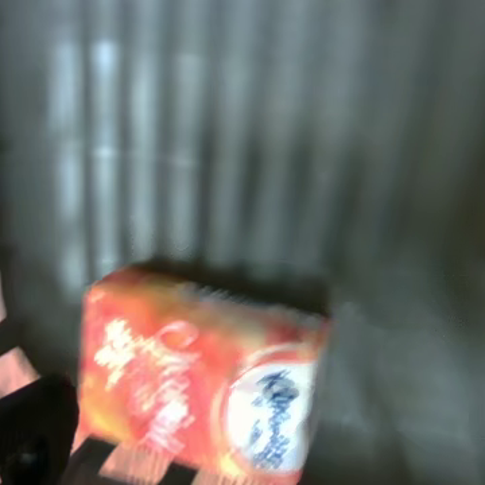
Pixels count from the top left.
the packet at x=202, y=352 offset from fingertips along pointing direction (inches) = 1.1
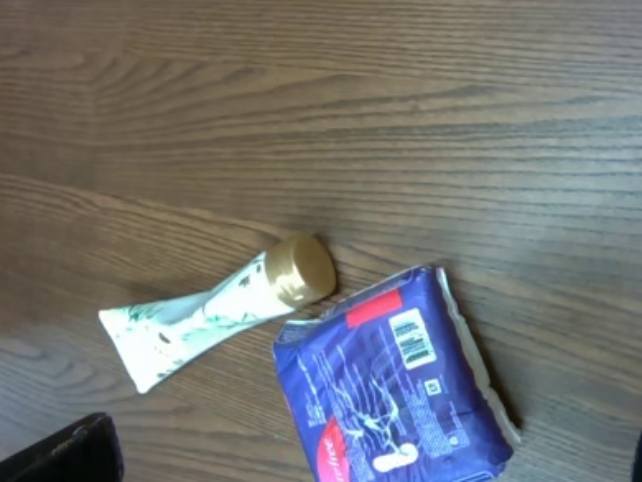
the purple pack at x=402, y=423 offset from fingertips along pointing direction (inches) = 6.8
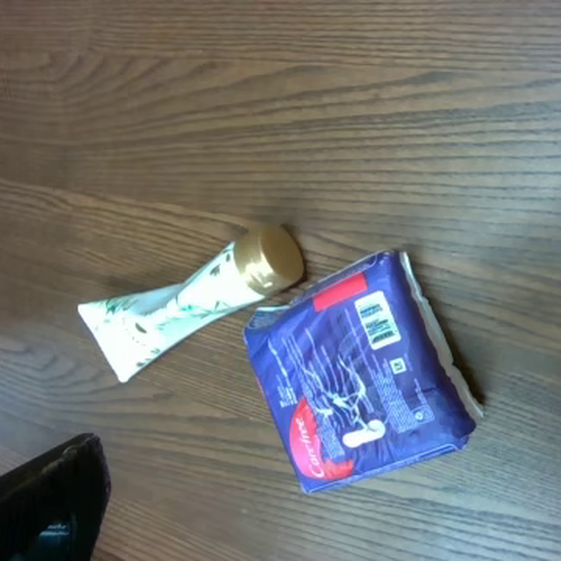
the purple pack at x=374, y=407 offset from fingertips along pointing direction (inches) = 7.1
